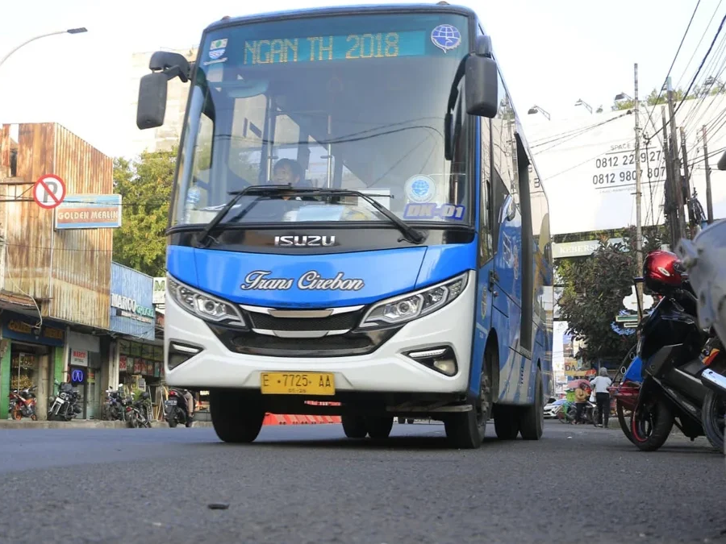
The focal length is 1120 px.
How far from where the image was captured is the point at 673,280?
343 inches

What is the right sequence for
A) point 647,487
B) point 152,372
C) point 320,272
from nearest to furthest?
point 647,487 → point 320,272 → point 152,372

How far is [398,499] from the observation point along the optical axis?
14.9ft

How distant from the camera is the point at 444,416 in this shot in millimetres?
9262

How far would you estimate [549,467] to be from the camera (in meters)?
6.98

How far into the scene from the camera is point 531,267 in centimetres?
1302

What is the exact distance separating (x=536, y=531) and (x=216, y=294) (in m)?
4.95

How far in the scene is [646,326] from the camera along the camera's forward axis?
9538 millimetres

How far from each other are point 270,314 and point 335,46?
7.68 feet

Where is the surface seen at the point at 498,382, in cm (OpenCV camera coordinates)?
(119, 97, 979)

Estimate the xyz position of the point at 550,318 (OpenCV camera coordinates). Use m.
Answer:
(2.71, 0.68, 16.21)

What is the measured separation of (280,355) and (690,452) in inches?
168

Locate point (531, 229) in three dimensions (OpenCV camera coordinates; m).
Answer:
(2.00, -0.51, 13.33)

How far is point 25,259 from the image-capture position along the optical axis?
32747 mm

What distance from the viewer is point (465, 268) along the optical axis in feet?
27.2

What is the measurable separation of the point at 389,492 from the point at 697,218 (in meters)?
19.8

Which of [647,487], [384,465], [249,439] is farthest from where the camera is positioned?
[249,439]

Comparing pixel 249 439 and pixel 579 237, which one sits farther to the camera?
pixel 579 237

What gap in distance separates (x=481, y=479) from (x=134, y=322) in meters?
36.2

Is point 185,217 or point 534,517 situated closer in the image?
point 534,517

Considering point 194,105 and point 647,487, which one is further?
point 194,105

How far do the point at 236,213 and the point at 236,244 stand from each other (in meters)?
0.27

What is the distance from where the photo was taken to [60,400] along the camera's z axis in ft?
97.5
